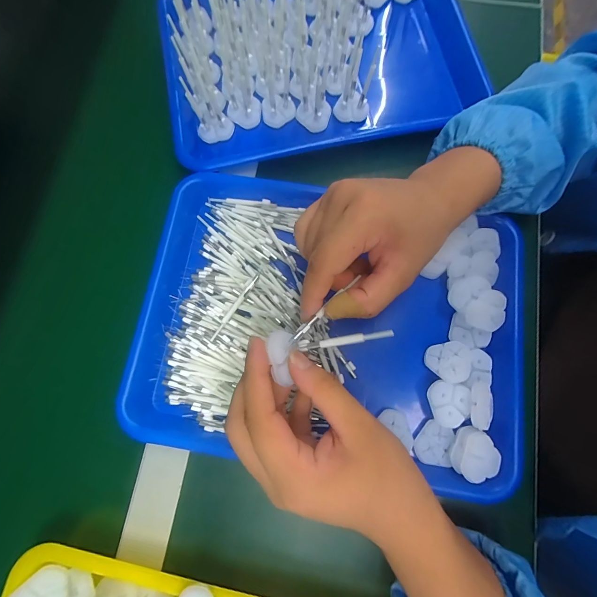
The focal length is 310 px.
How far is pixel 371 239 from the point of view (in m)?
0.20

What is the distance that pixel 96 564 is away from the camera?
9.44 inches

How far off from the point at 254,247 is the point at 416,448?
0.23 meters

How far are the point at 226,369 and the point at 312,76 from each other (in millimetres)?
312

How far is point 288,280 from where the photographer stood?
306mm

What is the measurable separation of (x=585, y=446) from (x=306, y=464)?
0.25 meters

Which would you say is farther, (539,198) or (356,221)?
(539,198)

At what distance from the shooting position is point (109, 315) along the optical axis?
119.8 centimetres

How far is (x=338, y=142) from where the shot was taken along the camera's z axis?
31.9cm

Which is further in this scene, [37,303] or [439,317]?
[37,303]

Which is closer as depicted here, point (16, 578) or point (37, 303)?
point (16, 578)

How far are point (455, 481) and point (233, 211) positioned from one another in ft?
1.02

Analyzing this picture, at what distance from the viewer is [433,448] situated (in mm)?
270

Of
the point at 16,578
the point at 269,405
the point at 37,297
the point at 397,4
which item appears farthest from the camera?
the point at 37,297

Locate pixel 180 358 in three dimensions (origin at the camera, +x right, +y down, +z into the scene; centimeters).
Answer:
(-10.4, 5.3, 27.8)

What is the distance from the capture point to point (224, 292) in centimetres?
29.8

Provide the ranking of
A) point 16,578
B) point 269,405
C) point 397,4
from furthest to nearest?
point 397,4
point 16,578
point 269,405

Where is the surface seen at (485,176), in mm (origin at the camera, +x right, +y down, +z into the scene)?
(138, -91, 232)

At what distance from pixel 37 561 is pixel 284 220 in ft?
1.12

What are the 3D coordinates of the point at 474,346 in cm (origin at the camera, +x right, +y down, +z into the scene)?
(15.8, 4.3, 28.5)

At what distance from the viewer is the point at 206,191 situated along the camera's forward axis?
0.32m

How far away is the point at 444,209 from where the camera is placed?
222mm

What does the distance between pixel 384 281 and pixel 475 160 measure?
0.13 m
